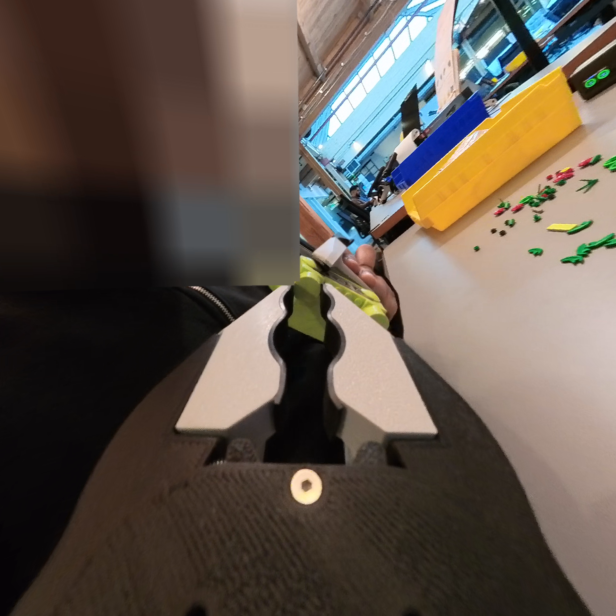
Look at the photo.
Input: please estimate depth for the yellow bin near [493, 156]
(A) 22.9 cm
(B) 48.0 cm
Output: B
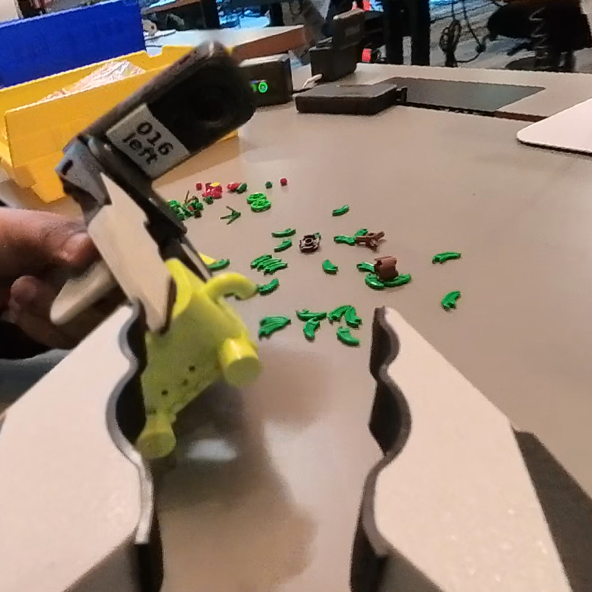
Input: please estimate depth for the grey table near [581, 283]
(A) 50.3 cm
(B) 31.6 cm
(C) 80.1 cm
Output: B
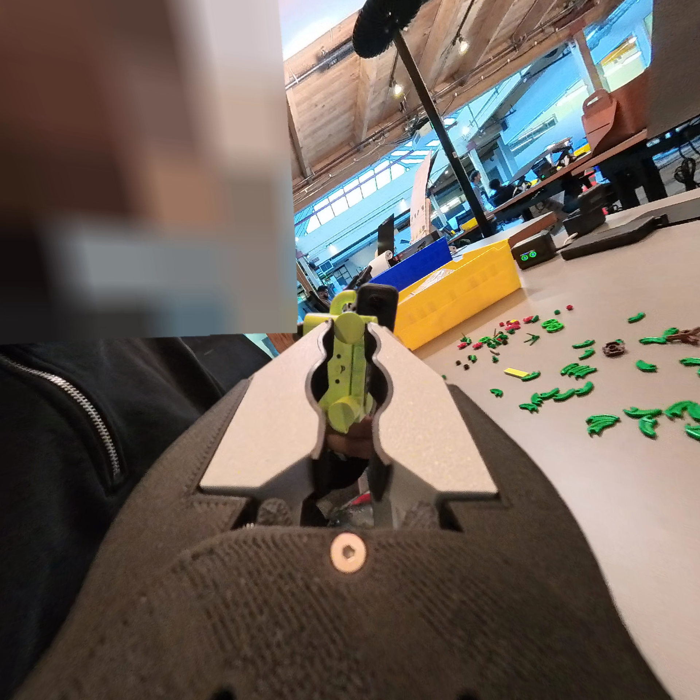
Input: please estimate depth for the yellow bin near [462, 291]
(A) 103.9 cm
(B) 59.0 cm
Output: B
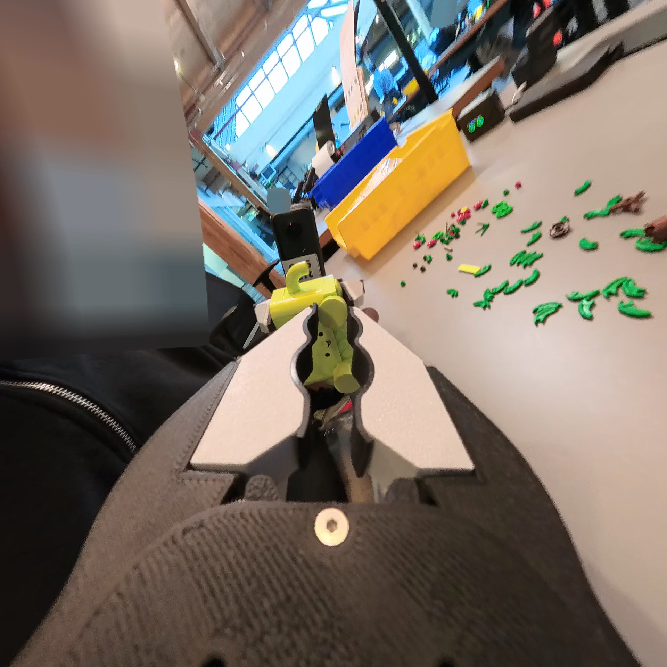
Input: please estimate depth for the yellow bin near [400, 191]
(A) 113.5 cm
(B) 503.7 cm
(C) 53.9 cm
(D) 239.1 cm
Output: C
